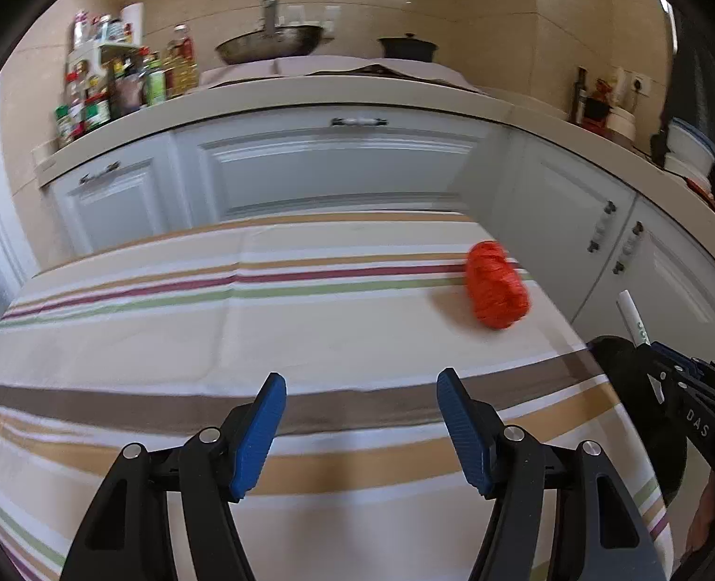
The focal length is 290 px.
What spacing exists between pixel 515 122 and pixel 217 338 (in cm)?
78.6

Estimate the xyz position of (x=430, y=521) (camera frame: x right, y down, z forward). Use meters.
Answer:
(0.037, 0.117, 0.109)

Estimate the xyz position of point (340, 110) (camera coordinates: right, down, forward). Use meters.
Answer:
(-0.036, -0.377, 0.516)

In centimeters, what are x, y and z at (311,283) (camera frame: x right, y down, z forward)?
(-4.0, -0.6, 24.9)

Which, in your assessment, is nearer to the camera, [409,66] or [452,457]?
[452,457]

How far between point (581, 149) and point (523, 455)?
639mm

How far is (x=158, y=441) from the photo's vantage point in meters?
0.129

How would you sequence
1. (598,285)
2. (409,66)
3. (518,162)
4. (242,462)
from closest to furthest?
(242,462)
(598,285)
(409,66)
(518,162)

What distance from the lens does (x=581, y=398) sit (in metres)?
0.159

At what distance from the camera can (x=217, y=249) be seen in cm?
28.8

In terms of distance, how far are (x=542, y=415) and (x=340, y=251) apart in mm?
232

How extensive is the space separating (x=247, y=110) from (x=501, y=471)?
24.92 inches

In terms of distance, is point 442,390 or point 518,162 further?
point 518,162

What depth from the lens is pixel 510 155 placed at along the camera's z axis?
640 millimetres

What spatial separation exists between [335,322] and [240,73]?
668mm

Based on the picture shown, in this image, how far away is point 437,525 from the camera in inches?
4.19

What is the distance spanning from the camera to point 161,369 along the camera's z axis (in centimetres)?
16.9

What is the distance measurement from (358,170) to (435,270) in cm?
44.3

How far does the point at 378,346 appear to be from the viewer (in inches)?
7.81

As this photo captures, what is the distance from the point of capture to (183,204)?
55.0 centimetres

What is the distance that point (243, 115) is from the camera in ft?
1.539

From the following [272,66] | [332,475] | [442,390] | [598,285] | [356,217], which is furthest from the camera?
[272,66]

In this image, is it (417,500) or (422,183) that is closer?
(417,500)
